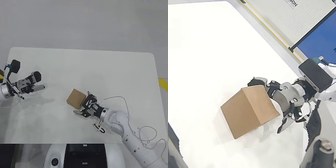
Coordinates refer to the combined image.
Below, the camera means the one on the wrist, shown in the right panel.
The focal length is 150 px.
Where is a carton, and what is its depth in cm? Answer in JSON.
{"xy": [251, 112], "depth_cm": 28.6}
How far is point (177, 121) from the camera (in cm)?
26.2
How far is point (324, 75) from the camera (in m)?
0.28
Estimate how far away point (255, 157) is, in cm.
33.6
